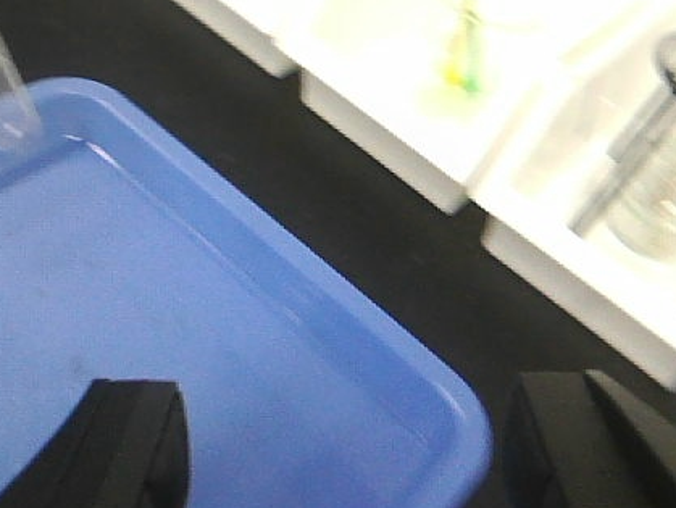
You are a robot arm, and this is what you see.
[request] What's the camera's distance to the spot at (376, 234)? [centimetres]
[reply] 49
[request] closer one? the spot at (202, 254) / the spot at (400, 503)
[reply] spot at (400, 503)
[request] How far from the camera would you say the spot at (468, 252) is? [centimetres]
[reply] 49
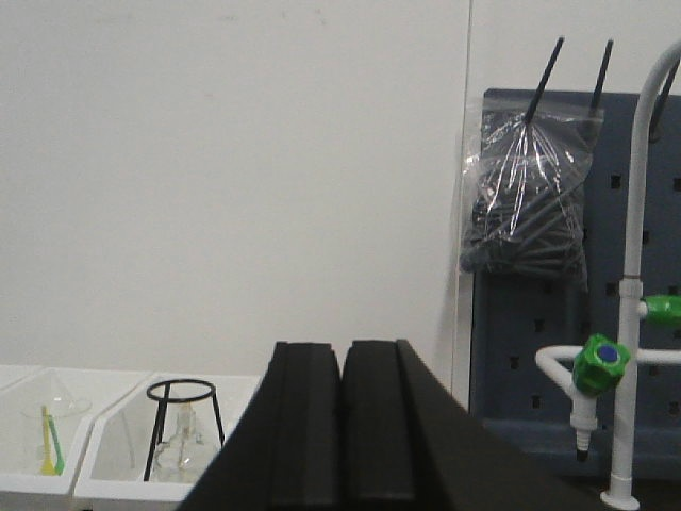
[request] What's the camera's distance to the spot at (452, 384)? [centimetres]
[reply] 82
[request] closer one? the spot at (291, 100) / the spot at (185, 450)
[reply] spot at (185, 450)
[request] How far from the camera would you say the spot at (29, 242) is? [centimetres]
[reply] 83
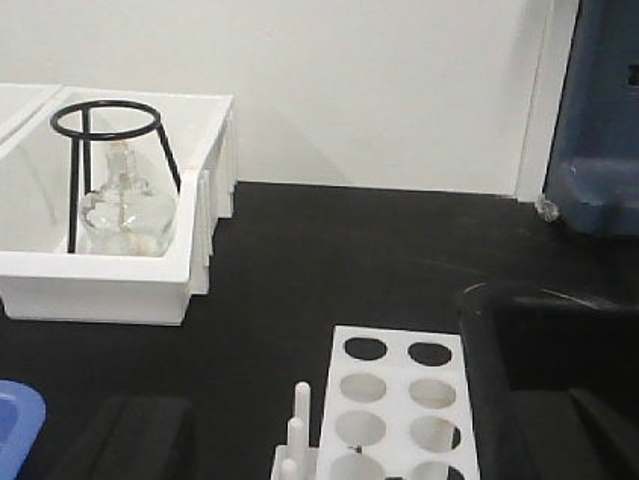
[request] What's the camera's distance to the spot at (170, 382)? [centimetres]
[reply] 51
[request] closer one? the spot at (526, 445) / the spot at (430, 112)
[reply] spot at (526, 445)
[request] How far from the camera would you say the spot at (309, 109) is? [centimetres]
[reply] 76
